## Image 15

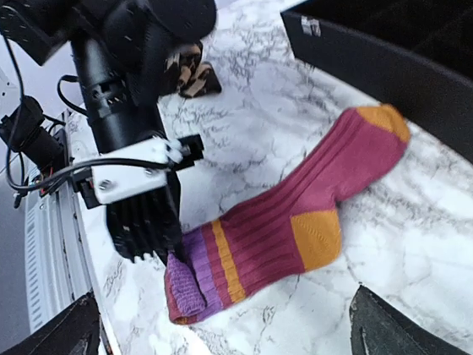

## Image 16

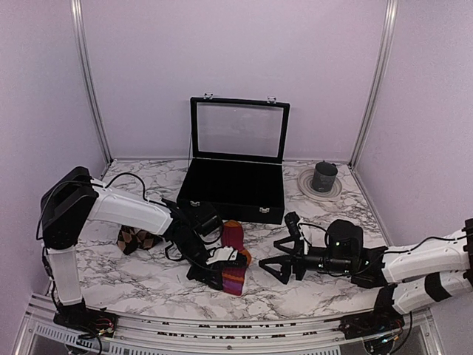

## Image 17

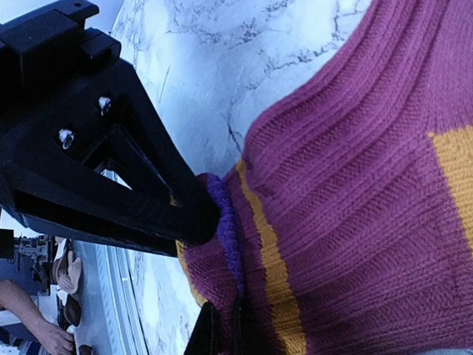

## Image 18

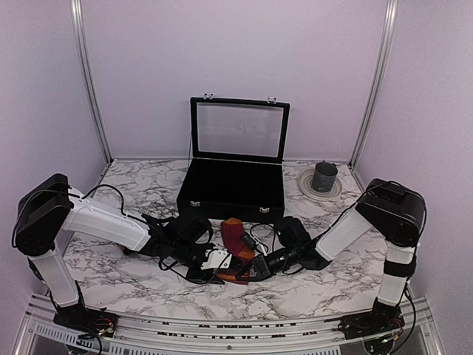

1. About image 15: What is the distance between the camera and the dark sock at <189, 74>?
0.445 metres.
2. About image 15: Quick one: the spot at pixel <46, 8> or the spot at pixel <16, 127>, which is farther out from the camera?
The spot at pixel <16, 127>.
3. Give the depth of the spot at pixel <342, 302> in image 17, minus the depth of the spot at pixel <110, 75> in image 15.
-0.120 metres.
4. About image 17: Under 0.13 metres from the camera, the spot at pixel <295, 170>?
Yep.
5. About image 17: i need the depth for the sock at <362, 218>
0.065 metres.
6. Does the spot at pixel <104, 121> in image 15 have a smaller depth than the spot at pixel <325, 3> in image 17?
Nope.
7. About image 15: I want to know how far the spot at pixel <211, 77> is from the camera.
0.426 metres.
